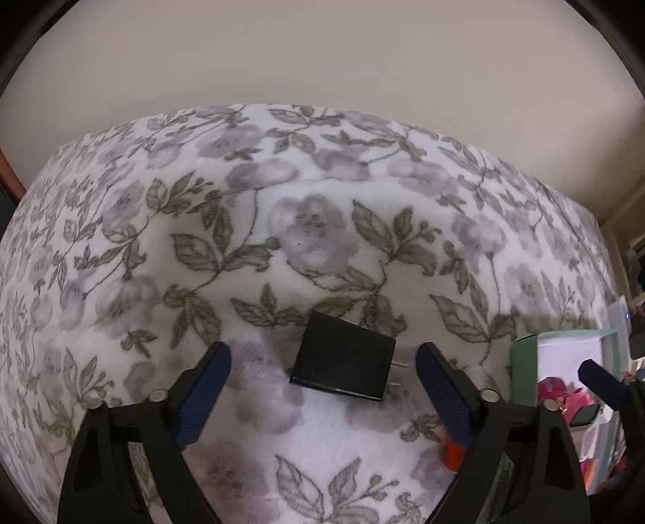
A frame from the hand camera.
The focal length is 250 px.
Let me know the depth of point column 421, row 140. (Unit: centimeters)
24.8

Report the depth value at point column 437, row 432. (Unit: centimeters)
13.0

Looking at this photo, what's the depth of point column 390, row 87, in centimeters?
23.4

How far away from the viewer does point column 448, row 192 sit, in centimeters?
21.4

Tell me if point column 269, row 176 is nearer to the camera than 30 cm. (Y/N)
Y.

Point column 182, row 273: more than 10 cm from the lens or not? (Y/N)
Y.

